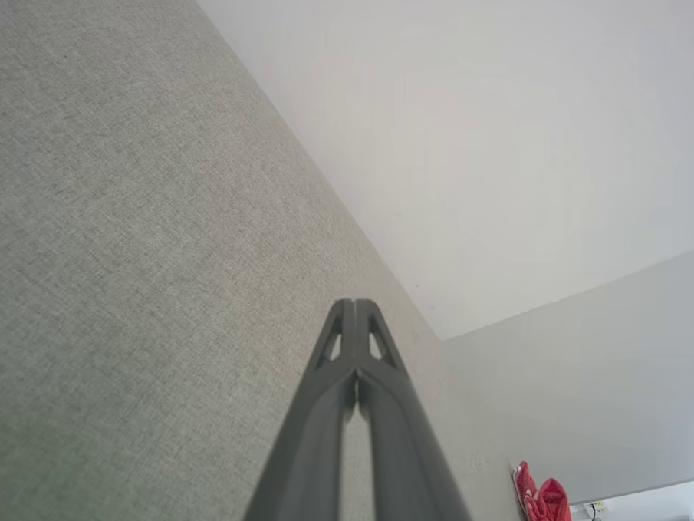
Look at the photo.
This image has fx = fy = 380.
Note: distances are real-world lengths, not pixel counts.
The spot at pixel (598, 291) and the spot at pixel (493, 372) are 0.31 metres apart.
Along the camera's viewing axis, the spot at pixel (110, 4) is 0.25 metres out.
Of the spot at pixel (548, 16) and the spot at pixel (225, 153), the more distant from the viewpoint is the spot at pixel (548, 16).
When the spot at pixel (598, 291) and the spot at pixel (493, 372) are compared by distance to the camera, the closer is the spot at pixel (598, 291).
Of the spot at pixel (591, 225) and the spot at pixel (560, 79), the camera is farther from the spot at pixel (591, 225).
